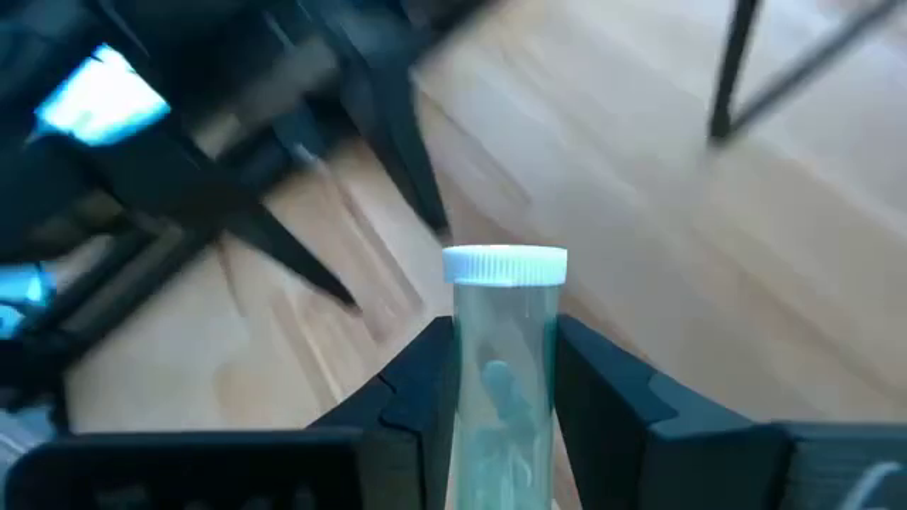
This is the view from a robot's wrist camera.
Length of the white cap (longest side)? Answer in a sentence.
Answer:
The estimate for the length of the white cap is 0.026 m.
